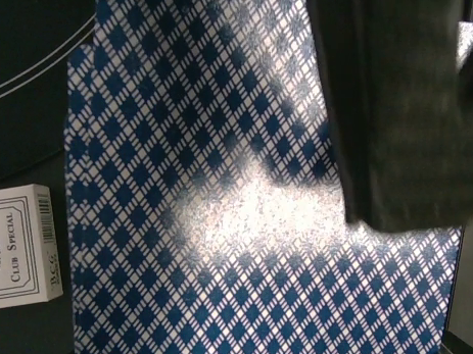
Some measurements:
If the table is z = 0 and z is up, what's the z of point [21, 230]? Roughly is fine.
18 mm

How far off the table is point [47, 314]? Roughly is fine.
0 mm

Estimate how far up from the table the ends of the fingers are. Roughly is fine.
144 mm

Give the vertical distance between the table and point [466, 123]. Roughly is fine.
201 mm

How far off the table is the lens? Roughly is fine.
241 mm

